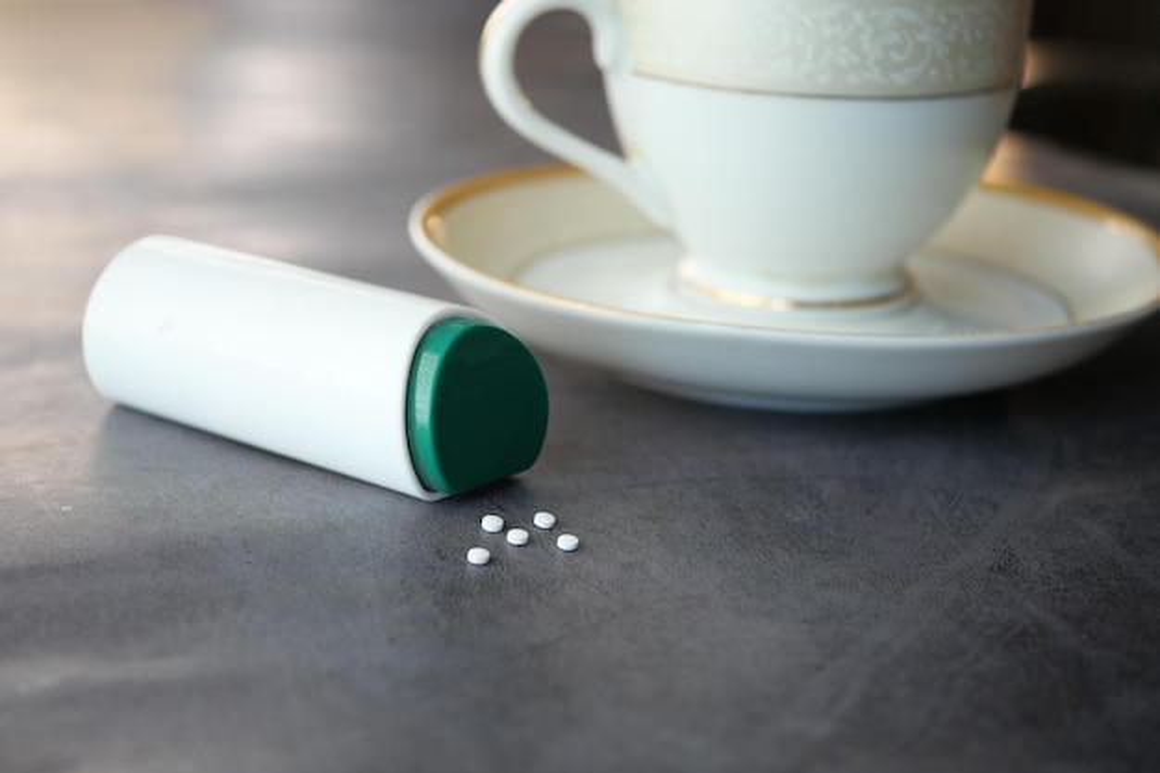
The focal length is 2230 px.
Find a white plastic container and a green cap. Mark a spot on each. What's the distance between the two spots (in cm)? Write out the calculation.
White plastic container: at (314, 366), depth ≈ 34.5 cm
Green cap: at (473, 406), depth ≈ 34.3 cm
Offset in the image plane ≈ 2.6 cm
Depth offset = 34.5 - 34.3 = 0.2 cm
Straight-line distance = √(offset in the image plane² + depth offset²) = √(2.6² + 0.2²) = 2.6 cm
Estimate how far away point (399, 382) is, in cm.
33.7
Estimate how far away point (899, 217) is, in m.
0.397
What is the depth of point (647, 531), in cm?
34.1
